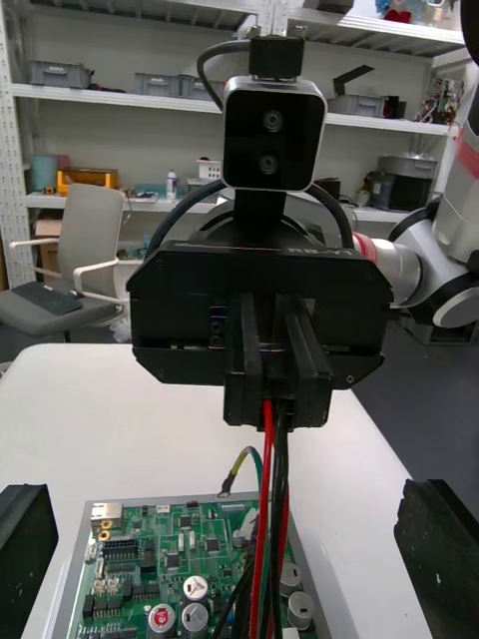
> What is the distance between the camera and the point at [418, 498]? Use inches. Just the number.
3.7
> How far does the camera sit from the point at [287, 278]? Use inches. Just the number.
6.8
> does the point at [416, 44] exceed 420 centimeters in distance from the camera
nope
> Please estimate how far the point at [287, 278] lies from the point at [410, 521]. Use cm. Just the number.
10.4
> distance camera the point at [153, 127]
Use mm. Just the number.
2510
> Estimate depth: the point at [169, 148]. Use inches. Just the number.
101.3
